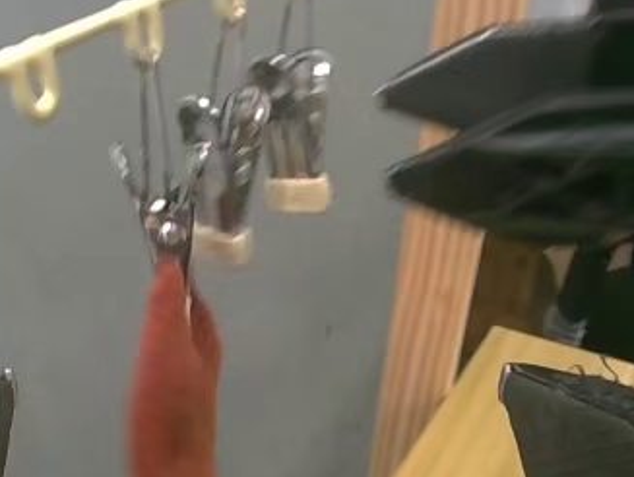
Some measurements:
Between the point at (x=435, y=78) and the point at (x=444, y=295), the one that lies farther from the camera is the point at (x=444, y=295).
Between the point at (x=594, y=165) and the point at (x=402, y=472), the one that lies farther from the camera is the point at (x=402, y=472).
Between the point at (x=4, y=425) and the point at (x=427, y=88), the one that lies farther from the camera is the point at (x=427, y=88).
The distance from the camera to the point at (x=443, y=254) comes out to 51.0 cm.
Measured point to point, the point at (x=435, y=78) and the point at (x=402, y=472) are 33.8 cm apart.
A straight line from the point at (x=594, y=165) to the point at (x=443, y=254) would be 38.0 cm long.
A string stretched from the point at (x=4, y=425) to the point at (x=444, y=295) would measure 44.0 cm.
